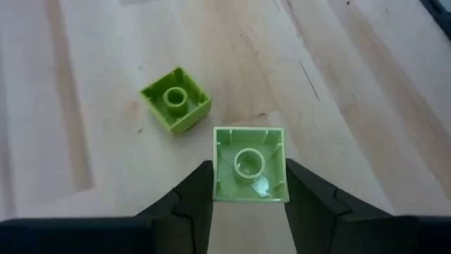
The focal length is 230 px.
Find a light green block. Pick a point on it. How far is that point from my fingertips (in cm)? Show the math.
Where the fingertips would meet: at (248, 169), depth ≈ 11.0 cm
Light green block: at (248, 147), depth ≈ 10.5 cm
Ahead = object depth - fingertip depth = 10.5 - 11.0 = -0.5 cm
Right of the fingertips ≈ 0.0 cm
Down from the fingertips ≈ -1.1 cm
Distance = √(ahead² + right² + down²) = √((-0.5)² + 0.0² + (-1.1)²) = 1.2 cm
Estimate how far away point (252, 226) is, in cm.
14.0
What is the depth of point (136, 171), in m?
0.143
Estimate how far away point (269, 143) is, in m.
0.106
